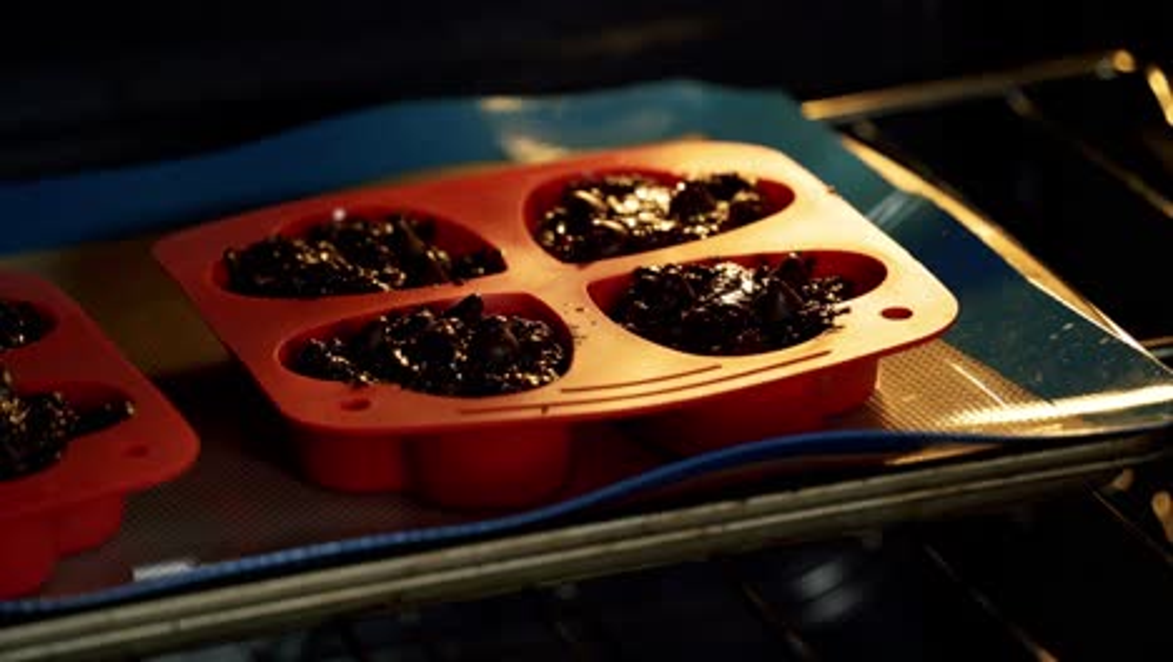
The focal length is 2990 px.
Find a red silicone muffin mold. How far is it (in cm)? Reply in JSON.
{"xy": [577, 307], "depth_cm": 79.5}
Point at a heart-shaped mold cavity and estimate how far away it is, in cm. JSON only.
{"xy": [442, 347], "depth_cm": 76.6}
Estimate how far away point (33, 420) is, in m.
0.735
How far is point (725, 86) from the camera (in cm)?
103.1
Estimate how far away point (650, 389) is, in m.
0.745
